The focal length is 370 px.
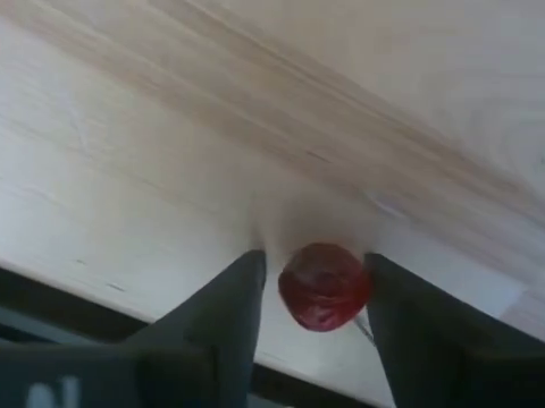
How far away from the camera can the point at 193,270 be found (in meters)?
0.109

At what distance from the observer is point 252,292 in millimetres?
88

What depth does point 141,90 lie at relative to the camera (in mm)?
86

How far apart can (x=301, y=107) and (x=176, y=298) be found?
0.069m

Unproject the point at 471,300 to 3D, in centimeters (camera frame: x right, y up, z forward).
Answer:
(3.8, -1.8, 6.8)

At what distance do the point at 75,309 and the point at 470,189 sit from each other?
4.80 inches

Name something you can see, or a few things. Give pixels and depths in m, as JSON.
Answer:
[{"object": "small red berry", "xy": [323, 287], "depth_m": 0.089}, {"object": "dark rail", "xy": [57, 330], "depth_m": 0.119}]

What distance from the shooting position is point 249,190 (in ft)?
0.318

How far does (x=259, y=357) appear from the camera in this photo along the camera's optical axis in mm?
125

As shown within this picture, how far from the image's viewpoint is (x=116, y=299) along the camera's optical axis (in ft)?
0.377

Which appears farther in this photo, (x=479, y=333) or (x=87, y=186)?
(x=87, y=186)

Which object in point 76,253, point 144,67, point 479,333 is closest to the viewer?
point 479,333

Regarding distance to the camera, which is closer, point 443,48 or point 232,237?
point 443,48

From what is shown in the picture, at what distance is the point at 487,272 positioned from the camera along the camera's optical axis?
10.6 cm

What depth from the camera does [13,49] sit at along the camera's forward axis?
0.083m

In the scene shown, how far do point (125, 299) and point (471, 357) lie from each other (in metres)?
0.096

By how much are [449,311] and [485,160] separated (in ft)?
0.143

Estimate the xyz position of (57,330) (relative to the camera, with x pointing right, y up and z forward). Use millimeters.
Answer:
(-69, -41, 119)
